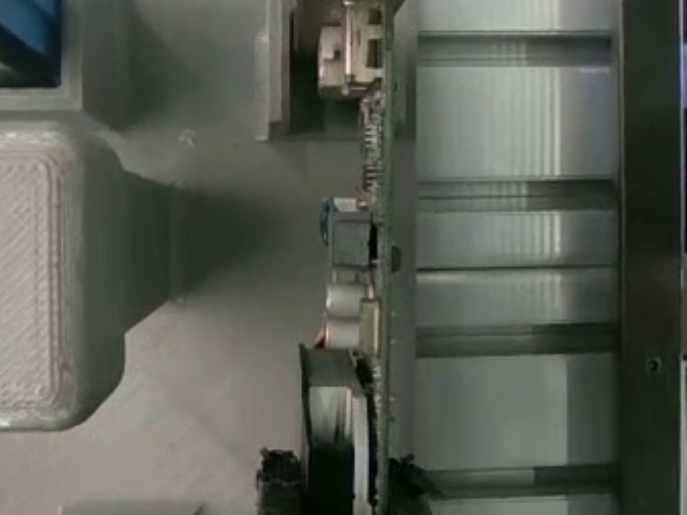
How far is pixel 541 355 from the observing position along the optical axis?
0.227m

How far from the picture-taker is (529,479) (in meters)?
0.228

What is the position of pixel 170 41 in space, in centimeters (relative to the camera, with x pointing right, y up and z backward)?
(-4.6, 5.7, -20.8)

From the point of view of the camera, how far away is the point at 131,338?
0.693ft

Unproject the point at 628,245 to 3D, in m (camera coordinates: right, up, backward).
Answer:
(0.073, 0.003, -0.209)

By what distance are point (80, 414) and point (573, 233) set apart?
0.176 m

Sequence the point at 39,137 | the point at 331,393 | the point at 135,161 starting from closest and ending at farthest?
the point at 39,137
the point at 331,393
the point at 135,161

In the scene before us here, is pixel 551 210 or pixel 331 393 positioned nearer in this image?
pixel 331 393

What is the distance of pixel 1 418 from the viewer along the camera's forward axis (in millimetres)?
71

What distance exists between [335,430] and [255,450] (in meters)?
0.082

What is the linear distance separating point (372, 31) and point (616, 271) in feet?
0.385

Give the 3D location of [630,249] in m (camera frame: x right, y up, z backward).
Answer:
(0.073, 0.002, -0.209)

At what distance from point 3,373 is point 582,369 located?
0.186 metres

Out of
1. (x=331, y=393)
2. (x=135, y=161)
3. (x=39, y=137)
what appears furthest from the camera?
(x=135, y=161)

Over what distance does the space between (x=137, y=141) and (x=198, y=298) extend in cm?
4.4

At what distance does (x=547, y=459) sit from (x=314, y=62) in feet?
0.421

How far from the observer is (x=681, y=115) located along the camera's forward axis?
206mm

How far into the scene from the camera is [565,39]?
0.730 feet

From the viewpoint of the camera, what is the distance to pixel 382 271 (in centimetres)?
14.0

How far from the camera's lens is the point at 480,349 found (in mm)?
225

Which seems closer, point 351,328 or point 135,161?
point 351,328

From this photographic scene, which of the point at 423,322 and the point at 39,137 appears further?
the point at 423,322

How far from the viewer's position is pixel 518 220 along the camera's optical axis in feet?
0.736
